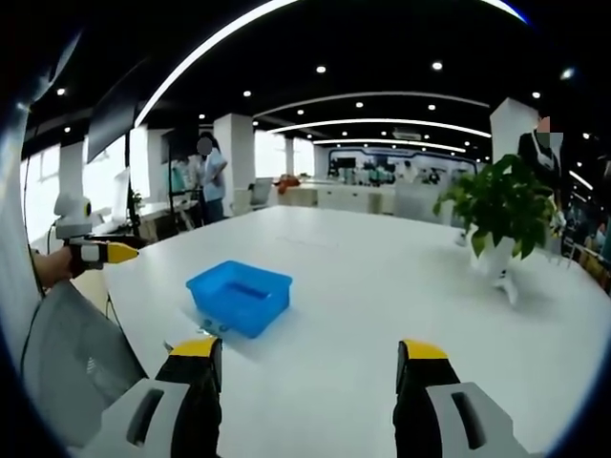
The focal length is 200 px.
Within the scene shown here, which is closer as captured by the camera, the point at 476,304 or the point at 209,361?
the point at 209,361

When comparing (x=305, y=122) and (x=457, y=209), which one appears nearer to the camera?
(x=457, y=209)

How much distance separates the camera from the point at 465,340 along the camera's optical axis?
0.747 ft

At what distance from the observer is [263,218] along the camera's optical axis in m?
1.035

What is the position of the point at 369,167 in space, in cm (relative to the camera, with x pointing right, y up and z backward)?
(167.3, 206.7, -503.8)

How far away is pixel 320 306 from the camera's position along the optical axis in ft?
1.155

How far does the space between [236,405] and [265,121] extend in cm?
557.8

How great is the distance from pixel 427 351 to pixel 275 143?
609.0cm

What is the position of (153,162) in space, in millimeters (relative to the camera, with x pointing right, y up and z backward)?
(-3237, 1693, -3052)

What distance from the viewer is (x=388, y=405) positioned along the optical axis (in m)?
0.161

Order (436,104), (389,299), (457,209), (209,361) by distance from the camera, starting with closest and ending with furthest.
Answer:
(209,361) < (389,299) < (457,209) < (436,104)

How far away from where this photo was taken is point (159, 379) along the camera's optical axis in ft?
0.232

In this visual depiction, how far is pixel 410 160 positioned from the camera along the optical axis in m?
4.583

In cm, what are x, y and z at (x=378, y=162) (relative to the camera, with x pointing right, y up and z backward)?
(190.8, 219.9, -495.2)

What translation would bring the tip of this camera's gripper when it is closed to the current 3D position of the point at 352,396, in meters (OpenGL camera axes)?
(0.047, -0.115, -0.056)

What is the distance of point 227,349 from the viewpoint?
0.812 feet

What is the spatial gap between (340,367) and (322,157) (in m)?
5.857

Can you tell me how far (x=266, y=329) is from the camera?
0.295 metres

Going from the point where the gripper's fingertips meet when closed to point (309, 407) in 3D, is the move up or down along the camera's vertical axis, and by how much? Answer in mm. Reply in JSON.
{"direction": "down", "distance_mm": 120}

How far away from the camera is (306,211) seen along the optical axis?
1.169 metres

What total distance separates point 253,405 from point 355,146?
5.969 meters

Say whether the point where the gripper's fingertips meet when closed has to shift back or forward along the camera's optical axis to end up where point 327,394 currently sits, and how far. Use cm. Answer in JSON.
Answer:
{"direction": "forward", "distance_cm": 6.1}

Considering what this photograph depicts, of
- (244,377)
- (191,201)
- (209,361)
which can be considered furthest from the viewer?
(191,201)

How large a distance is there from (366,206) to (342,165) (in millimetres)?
3060

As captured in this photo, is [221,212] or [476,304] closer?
[476,304]

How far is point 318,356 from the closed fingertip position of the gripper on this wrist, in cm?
15.1

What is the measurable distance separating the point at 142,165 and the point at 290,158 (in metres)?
3.962
